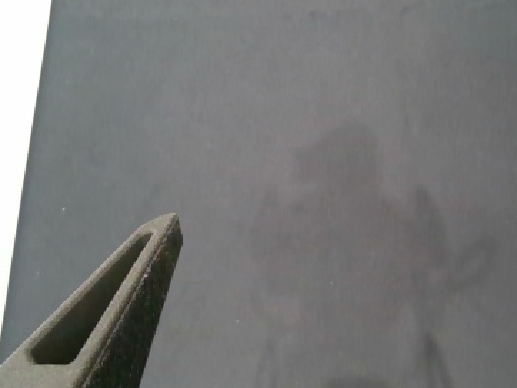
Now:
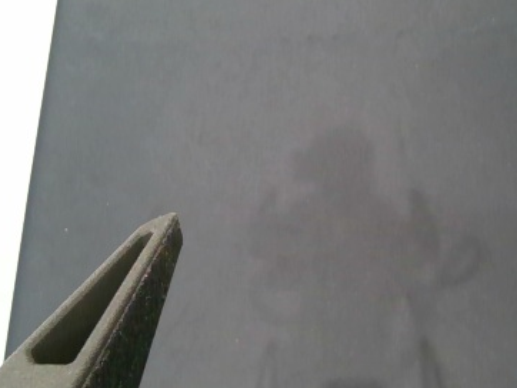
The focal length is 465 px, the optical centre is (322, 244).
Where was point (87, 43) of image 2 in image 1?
[86, 21]
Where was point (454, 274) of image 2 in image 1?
[461, 254]
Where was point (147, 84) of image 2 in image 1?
[147, 62]
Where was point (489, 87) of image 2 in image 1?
[496, 64]
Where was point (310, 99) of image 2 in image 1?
[313, 76]
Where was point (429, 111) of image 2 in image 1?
[435, 88]
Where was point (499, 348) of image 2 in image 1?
[507, 329]
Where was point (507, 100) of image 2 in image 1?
[515, 76]
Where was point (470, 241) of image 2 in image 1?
[477, 220]
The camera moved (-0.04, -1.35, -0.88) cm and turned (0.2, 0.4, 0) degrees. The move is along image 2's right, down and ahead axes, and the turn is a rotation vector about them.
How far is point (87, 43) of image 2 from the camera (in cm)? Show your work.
Same point in image 1: (86, 21)
Lens distortion: small
Without the rotation = (86, 21) rotated by (-0.2, -0.4, 0) degrees = (82, 22)
Disparity in y = 22 - 43 = -21 px
Pixels from centre = 22 - 244 = -222 px
Depth = (focal length · move down - pixels from centre · move ahead) / disparity = (465 · (-1.35) - (-222) · (-0.88)) / (-21) = (-627.75 - 195.36) / (-21) = -823.11 / (-21) = 39.2 cm
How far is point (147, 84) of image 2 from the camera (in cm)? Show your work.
Same point in image 1: (147, 62)
Lens distortion: small
Without the rotation = (147, 62) rotated by (-0.2, -0.4, 0) degrees = (144, 63)
Disparity in y = 63 - 84 = -21 px
Pixels from centre = 63 - 244 = -181 px
Depth = (focal length · move down - pixels from centre · move ahead) / disparity = (465 · (-1.35) - (-181) · (-0.88)) / (-21) = (-627.75 - 159.28) / (-21) = -787.03 / (-21) = 37.5 cm
